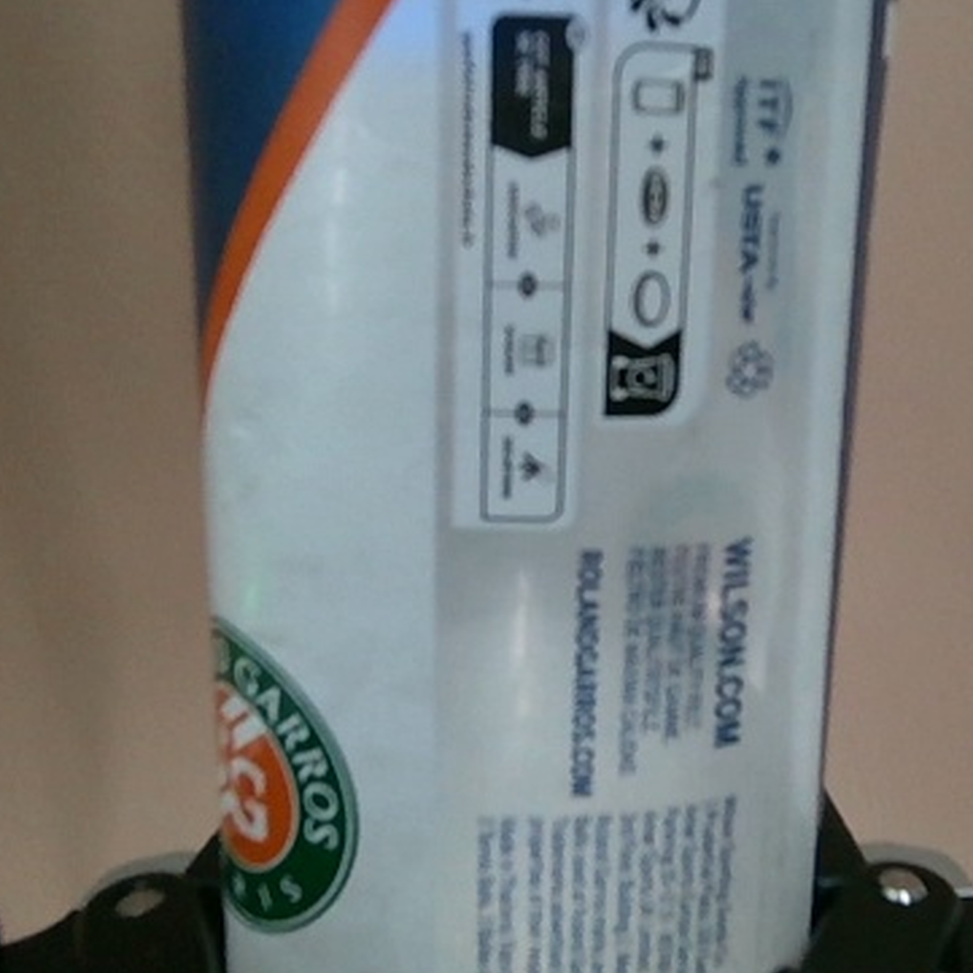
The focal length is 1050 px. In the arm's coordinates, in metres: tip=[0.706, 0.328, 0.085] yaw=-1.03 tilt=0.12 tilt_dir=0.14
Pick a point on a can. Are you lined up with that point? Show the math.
Can: pixel (537, 20)
Spot straight below the gripper: (543, 788)
Gap right in the image ~ 0.002 m
Gap up in the image ~ 0.090 m
Image right, in the arm's axes = (cos(yaw), sin(yaw)) = (cos(-1.03), sin(-1.03)) = (0.515, -0.857)
Image up, in the arm's axes = (-sin(yaw), cos(yaw)) = (0.857, 0.515)
Move = gap right * image right + gap up * image up = 0.002 * (0.515, -0.857) + 0.090 * (0.857, 0.515) = (0.078, 0.045) m
Goal = tip + move = (0.706, 0.328) + (0.078, 0.045) = (0.784, 0.373) m
Length of the move = sqrt(0.078**2 + 0.045**2) = 0.090 m
Lined up (within 0.02 m)? 0.090 >= 0.02, so no
